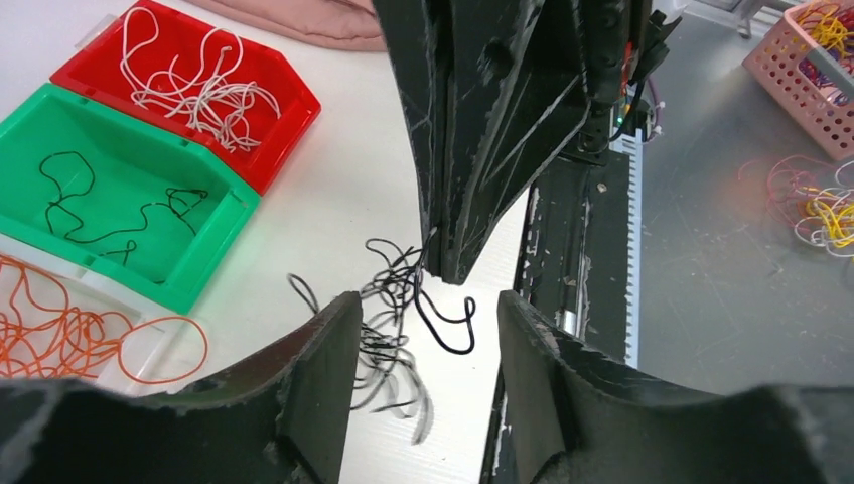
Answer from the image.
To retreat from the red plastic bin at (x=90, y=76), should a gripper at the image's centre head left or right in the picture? right
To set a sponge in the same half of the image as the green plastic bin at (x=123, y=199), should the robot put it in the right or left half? left
